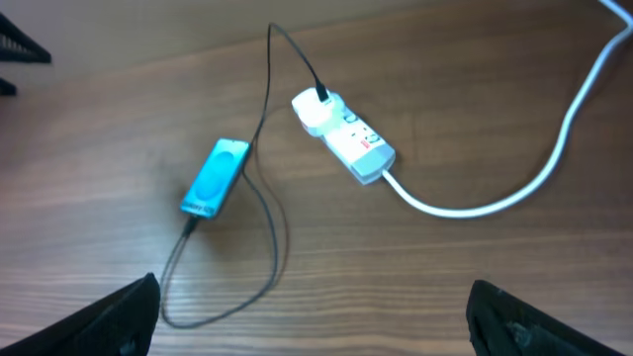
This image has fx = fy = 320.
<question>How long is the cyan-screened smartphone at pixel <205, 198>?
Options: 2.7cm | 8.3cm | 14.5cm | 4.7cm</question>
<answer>14.5cm</answer>
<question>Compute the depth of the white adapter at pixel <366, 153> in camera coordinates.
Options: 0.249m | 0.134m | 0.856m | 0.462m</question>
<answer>0.462m</answer>
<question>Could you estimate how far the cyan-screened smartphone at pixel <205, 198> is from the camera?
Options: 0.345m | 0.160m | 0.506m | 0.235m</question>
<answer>0.506m</answer>
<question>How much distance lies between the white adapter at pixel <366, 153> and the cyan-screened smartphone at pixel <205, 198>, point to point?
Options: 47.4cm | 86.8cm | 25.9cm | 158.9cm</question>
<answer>25.9cm</answer>
